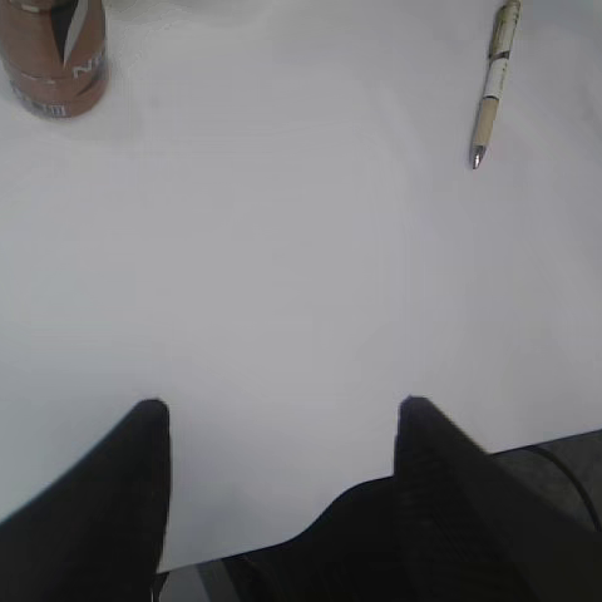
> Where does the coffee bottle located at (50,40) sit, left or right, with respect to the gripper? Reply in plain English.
Confirmed: left.
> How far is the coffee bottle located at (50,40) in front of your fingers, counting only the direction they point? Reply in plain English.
The coffee bottle located at (50,40): 21.6 centimeters.
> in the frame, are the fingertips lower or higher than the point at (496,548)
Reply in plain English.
The fingertips are higher in the frame.
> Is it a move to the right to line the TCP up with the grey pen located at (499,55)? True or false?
True
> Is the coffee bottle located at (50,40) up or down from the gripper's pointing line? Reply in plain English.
You'd move up.
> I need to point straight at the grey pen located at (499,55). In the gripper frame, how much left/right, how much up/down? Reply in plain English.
It's 16.4 centimeters to the right and 6.3 centimeters up in the gripper's frame.
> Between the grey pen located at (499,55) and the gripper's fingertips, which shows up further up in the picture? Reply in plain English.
In the picture, the grey pen located at (499,55) appears further up.
